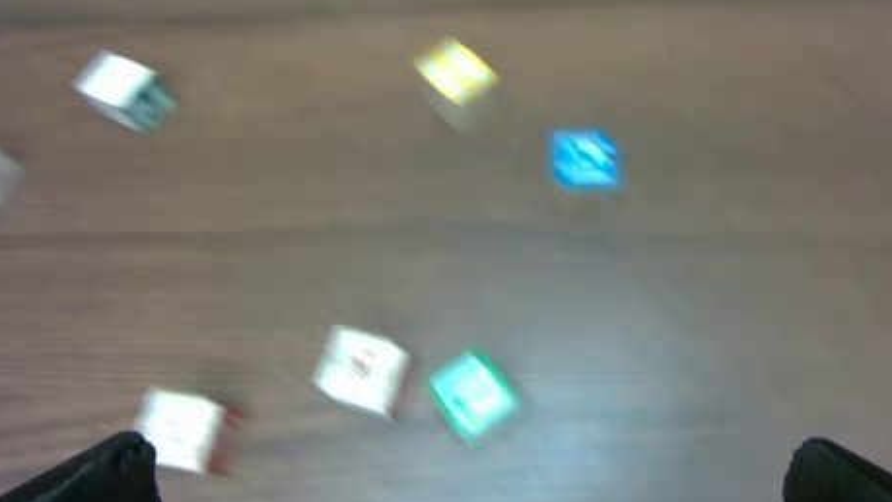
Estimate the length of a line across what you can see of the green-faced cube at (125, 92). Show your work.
True size ≈ 3.5 cm
Edge pixels: (109, 117), (142, 67)
Apparent size = √((142 - 109)² + (117 - 67)²) = 60 px
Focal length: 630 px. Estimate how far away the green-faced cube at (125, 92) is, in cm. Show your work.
Distance from the camera = focal length · true size / apparent size = 630 · 3.5 / 60 = 36.8 cm
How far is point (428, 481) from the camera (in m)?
0.288
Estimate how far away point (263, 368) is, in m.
0.318
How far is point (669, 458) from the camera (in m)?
0.283
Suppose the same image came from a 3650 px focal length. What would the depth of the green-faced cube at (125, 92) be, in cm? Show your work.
Distance from the camera = focal length · true size / apparent size = 3650 · 3.5 / 60 = 212.9 cm
